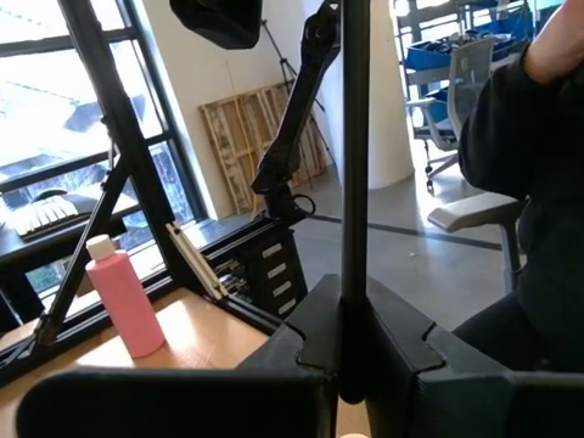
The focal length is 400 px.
> Determine the length of the pink bottle at (111, 269). Use centimeters.
16.6 centimetres end to end.
> Checking: how far is the pink bottle at (111, 269) from my camera right now in centimeters?
Roughly 46.9 centimetres.
